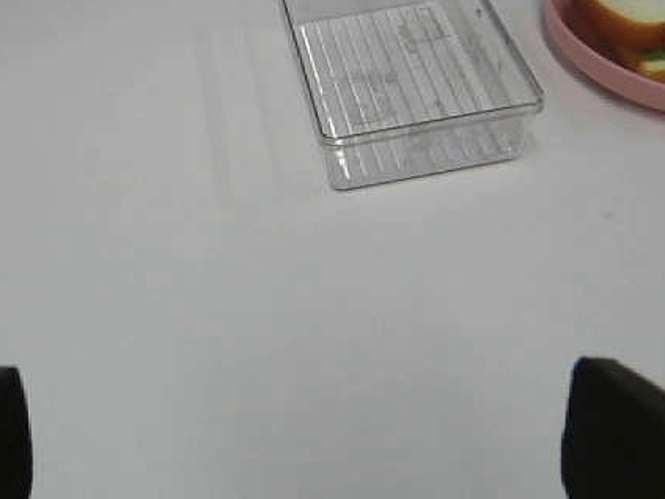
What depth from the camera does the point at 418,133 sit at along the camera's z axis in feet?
1.47

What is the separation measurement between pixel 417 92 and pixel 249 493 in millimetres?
293

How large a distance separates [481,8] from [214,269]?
0.807ft

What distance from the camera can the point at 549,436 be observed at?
0.38 m

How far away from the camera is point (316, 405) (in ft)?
1.28

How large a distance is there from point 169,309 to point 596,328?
0.23 meters

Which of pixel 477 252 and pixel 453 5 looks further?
pixel 453 5

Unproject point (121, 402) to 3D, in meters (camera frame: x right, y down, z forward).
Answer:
(-0.107, 0.077, 0.395)

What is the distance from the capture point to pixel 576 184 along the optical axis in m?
0.48

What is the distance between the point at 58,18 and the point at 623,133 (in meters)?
0.42

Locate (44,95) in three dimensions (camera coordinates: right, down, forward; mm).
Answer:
(-206, -110, 543)

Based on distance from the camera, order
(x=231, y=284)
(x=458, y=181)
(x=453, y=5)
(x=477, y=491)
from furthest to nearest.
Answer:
(x=453, y=5), (x=458, y=181), (x=231, y=284), (x=477, y=491)

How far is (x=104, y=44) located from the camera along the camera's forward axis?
576 mm

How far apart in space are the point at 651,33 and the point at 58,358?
0.41m

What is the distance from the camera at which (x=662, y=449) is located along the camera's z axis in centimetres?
9.7

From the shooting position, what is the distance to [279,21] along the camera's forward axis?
586mm

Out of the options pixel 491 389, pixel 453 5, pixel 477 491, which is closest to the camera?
pixel 477 491

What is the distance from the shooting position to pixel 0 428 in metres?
0.11

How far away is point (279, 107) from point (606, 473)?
17.40 inches

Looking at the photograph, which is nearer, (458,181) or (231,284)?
(231,284)

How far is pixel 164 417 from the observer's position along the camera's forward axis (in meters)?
0.39

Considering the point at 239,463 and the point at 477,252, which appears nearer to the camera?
the point at 239,463

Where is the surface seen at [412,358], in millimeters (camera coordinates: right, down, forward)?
(41, 56, 406)
